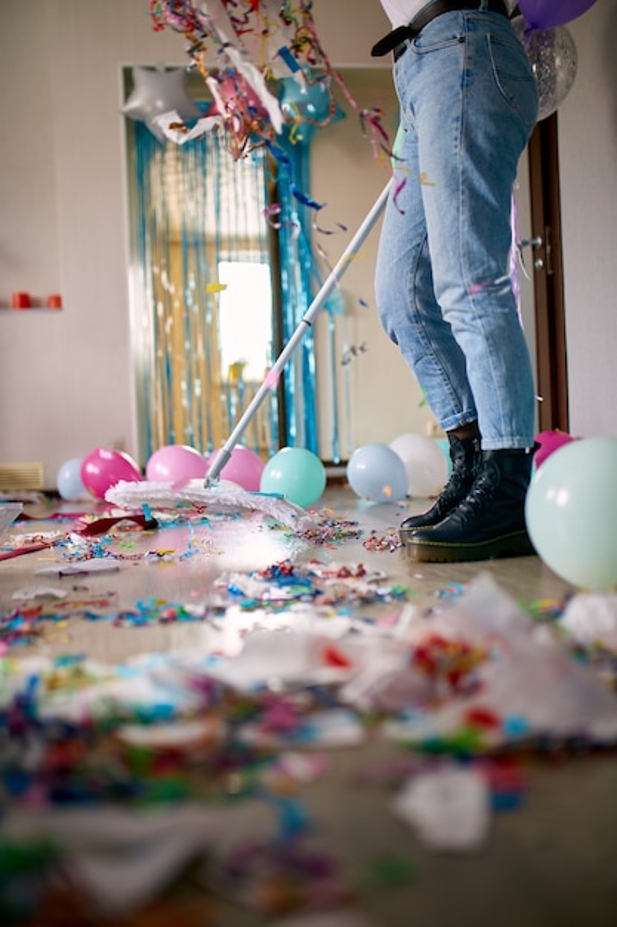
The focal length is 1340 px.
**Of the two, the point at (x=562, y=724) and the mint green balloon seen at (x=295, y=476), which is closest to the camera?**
Of the point at (x=562, y=724) and the mint green balloon seen at (x=295, y=476), the camera is closer to the point at (x=562, y=724).

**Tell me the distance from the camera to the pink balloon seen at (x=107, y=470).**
The depth of the pink balloon seen at (x=107, y=470) is 4.89 meters.

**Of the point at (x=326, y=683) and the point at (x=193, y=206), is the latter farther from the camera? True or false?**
true

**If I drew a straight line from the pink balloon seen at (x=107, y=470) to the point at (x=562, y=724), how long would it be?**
A straight line from the pink balloon seen at (x=107, y=470) to the point at (x=562, y=724) would be 2.99 meters long.

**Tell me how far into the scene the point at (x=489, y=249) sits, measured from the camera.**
The range from the camera to the point at (x=489, y=249) is 3.06 meters.

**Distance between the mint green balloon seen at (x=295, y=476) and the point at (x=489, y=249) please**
A string stretched from the mint green balloon seen at (x=295, y=476) to the point at (x=489, y=249) would measure 1.44 meters.

